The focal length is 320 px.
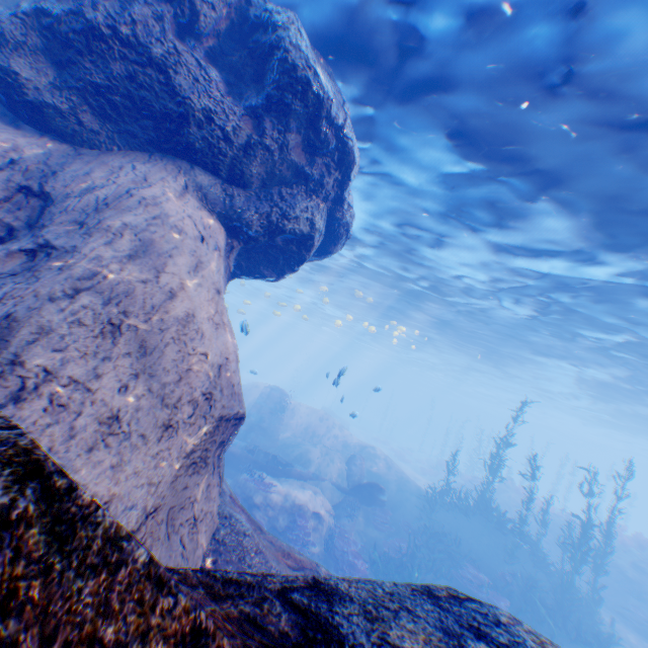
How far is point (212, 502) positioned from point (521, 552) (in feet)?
58.2

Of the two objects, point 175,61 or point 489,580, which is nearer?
point 175,61

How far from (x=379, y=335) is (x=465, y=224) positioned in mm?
29684

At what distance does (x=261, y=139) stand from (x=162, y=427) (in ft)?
16.9

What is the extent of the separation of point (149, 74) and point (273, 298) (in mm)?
39278

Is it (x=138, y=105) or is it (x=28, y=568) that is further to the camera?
(x=138, y=105)

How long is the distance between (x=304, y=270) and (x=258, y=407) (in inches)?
420

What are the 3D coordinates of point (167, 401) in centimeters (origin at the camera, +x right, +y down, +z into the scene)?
(-207, 103, 429)

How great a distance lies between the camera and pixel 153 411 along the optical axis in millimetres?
4102

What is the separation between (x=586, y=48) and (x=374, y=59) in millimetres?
3792

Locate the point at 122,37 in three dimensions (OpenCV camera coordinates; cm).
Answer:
(-303, -429, 486)

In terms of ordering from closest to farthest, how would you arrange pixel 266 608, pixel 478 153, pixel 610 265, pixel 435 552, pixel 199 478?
pixel 266 608 → pixel 199 478 → pixel 478 153 → pixel 610 265 → pixel 435 552

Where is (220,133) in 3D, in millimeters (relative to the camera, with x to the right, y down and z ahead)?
(-1811, -3330, 5652)

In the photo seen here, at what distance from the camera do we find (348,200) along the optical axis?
7812 mm

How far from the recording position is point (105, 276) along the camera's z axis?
4.16 m

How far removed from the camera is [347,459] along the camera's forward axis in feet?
61.1

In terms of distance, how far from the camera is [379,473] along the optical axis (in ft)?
65.2

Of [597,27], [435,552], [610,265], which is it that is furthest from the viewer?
[435,552]

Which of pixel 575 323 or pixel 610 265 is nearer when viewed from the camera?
pixel 610 265

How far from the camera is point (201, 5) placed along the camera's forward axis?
5207 millimetres

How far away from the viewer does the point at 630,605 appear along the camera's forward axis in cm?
1634

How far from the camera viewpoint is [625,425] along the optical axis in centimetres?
3541

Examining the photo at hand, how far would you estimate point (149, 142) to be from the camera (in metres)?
5.70
